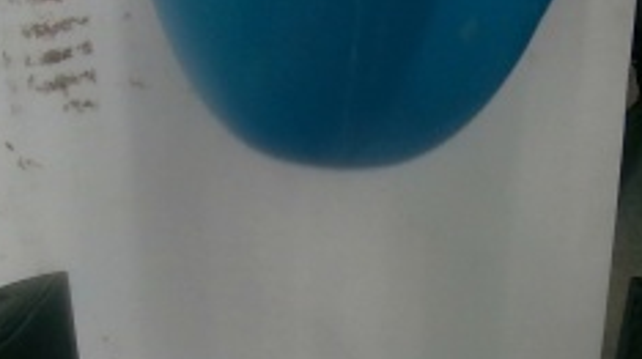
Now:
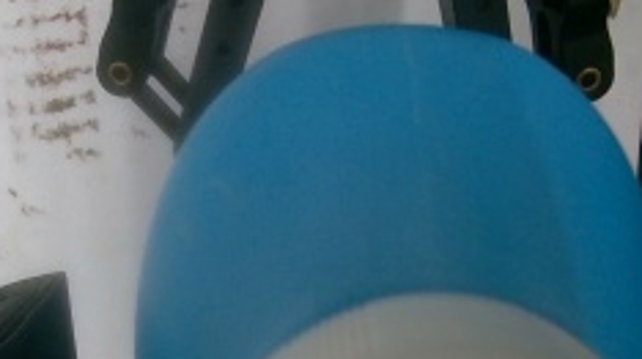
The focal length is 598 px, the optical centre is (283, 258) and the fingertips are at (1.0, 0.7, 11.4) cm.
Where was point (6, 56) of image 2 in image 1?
[1, 6]
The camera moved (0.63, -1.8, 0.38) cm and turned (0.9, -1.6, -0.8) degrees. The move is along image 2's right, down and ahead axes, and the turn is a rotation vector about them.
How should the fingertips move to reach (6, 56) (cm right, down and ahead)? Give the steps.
Match in image 1: (1, 6)
Lens distortion: small
Corrected for the turn = (1, 6) rotated by (-0.9, 1.6, 0.8) degrees = (26, 16)
Disparity in y = 16 - 56 = -40 px
Pixels from centre = 16 - 258 = -242 px
Depth = (focal length * move down - pixels from centre * move ahead) / disparity = (598 * (-1.8) - (-242) * 0.38) / (-40) = (-1076.4 - (-91.96)) / (-40) = -984.44 / (-40) = 24.6 cm
Right of the camera = (x - centre x) * depth / focal length = (6 - 283) * 24.6 / 598 = -11.4 cm
Down from the camera = (y - centre y) * depth / focal length = (56 - 258) * 24.6 / 598 = -8.3 cm
From the fingertips = (right, down, depth) - fingertips = (-11.4, -8.3, 24.6) - (1.0, 0.7, 11.4) = (-12.4, -9.0, 13.2) cm
If I closed now, would that point be between the fingertips? no
